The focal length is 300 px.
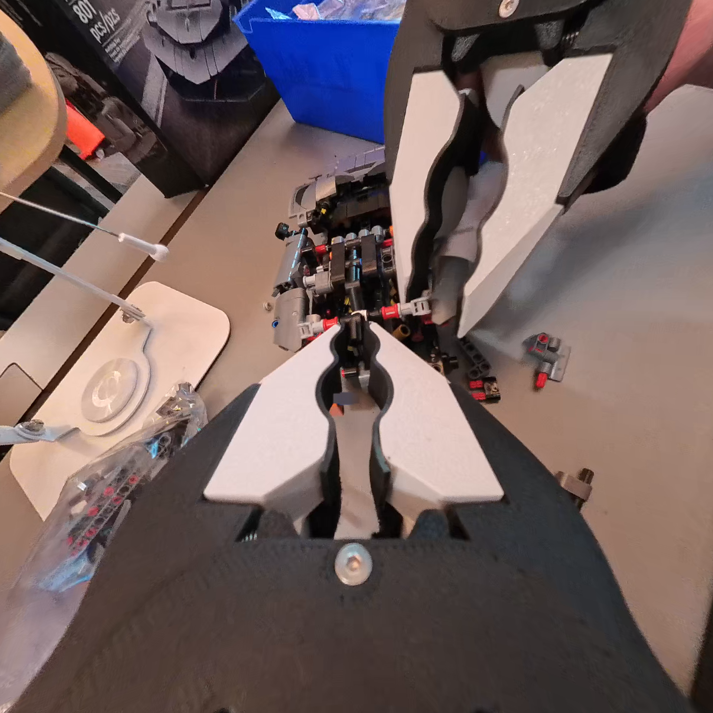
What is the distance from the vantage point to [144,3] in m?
0.28

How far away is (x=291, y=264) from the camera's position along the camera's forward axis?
19.9 cm

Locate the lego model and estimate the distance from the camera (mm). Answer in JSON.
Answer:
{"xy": [347, 266], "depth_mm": 163}

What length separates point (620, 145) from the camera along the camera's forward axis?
11.1 cm

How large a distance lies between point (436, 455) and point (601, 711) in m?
0.04

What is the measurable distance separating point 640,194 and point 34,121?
372 mm

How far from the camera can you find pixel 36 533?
25.3cm

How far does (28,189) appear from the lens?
33.61 inches

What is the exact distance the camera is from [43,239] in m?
0.91

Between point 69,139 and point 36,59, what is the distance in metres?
3.39

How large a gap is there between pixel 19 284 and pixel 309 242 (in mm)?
1172

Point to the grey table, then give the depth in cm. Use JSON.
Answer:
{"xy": [617, 386], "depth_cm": 17.2}

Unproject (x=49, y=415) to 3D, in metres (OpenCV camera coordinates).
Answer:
(-0.309, 0.059, 0.301)

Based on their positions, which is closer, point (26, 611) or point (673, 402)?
point (673, 402)

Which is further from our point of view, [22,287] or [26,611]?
[22,287]

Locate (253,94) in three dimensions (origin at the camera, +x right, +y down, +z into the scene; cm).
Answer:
(-13.6, -34.7, 39.5)

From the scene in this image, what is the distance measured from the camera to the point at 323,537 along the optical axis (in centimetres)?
18.6

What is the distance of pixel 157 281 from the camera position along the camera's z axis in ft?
1.11

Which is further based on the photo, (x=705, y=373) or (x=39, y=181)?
(x=39, y=181)
